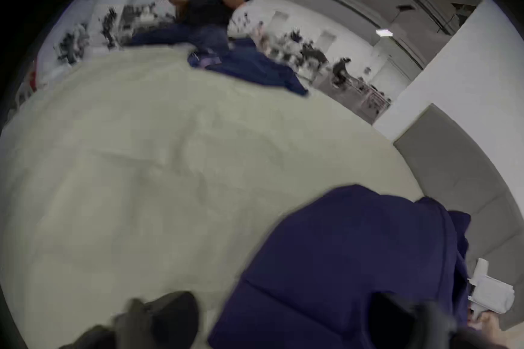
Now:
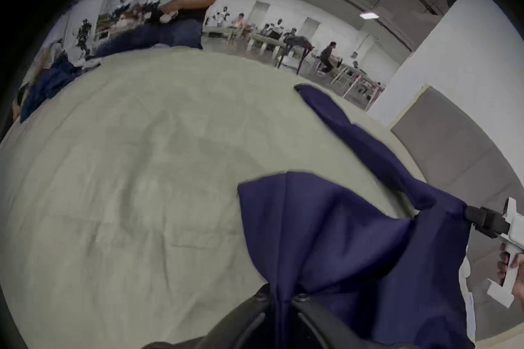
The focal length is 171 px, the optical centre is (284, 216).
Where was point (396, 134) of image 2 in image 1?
[398, 147]
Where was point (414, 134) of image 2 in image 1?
[414, 148]
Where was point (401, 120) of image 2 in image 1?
[404, 135]
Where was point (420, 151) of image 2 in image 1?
[419, 165]
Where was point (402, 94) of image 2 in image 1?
[408, 111]
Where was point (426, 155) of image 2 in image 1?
[424, 168]
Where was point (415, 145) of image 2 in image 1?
[415, 159]
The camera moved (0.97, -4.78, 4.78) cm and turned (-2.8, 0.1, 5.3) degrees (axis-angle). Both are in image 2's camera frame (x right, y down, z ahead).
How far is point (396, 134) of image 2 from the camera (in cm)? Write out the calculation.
Match in image 1: (398, 147)
Lens distortion: too large to triangulate
Depth by eye ~ 72.5 cm
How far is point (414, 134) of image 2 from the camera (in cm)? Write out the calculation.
Match in image 1: (414, 148)
Lens distortion: too large to triangulate
Depth by eye ~ 62.2 cm
